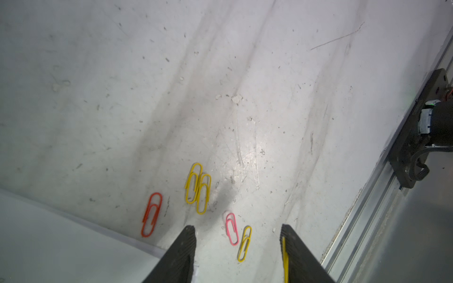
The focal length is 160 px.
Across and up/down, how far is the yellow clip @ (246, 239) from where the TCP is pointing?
10 mm right; 41 mm down.
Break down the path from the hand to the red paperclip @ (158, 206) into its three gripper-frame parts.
51 mm left; 5 mm up; 14 mm forward.
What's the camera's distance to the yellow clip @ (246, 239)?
Roughly 134 mm.
